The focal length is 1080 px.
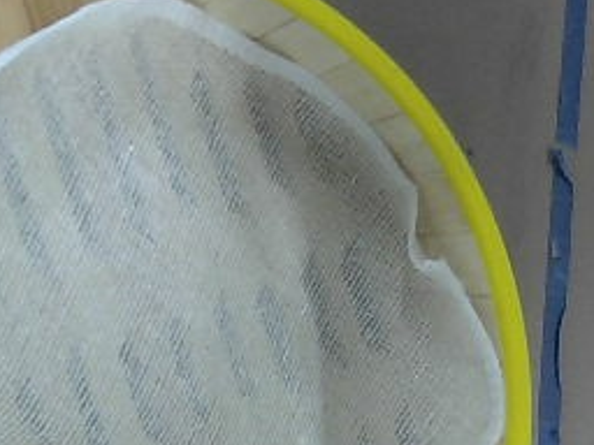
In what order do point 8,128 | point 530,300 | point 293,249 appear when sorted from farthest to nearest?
point 530,300 → point 293,249 → point 8,128

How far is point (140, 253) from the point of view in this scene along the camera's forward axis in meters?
0.262

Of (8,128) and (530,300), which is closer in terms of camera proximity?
(8,128)

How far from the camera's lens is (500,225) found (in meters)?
0.416

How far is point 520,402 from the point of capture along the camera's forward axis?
0.890 ft

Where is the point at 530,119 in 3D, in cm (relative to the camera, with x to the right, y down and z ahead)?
(8.6, -3.9, 42.5)

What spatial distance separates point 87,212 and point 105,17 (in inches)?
1.81

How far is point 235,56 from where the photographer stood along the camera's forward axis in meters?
0.267

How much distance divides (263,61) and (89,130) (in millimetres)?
47

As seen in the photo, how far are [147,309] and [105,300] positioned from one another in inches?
0.44

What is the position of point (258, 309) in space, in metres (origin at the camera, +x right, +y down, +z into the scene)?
(-0.010, 0.022, 0.276)

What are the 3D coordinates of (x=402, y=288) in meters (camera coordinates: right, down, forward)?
(0.027, 0.017, 0.285)

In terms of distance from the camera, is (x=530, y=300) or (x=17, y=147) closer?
(x=17, y=147)

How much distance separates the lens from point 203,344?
0.883ft

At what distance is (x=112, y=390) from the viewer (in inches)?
10.15

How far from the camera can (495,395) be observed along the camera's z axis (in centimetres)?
27.2

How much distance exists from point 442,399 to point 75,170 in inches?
4.31

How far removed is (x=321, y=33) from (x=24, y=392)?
4.30 inches

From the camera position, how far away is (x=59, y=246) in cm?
25.2

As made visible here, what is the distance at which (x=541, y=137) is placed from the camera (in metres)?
0.426

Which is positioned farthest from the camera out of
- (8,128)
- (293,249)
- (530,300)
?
(530,300)
